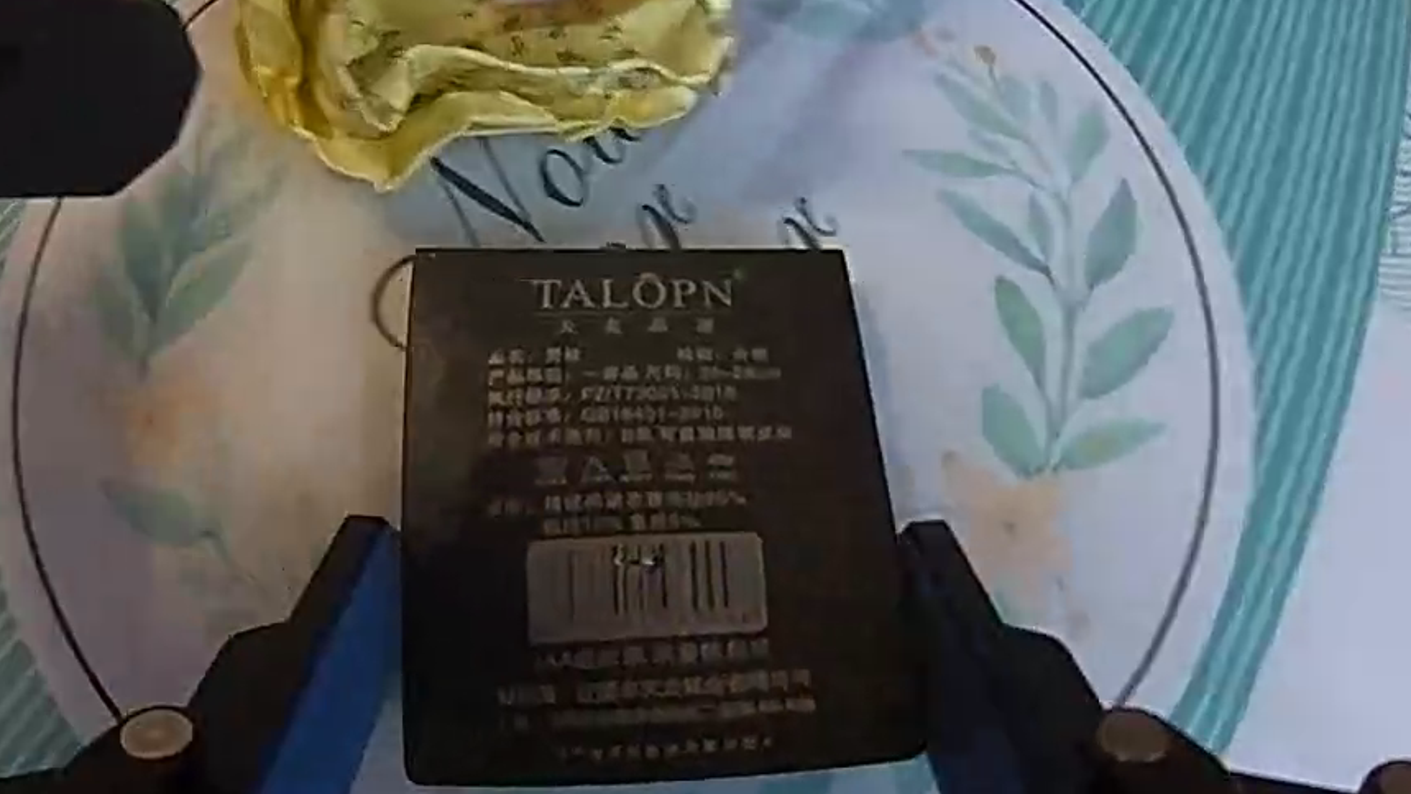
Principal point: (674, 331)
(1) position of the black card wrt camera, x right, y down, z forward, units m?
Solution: (-0.001, 0.028, 0.115)
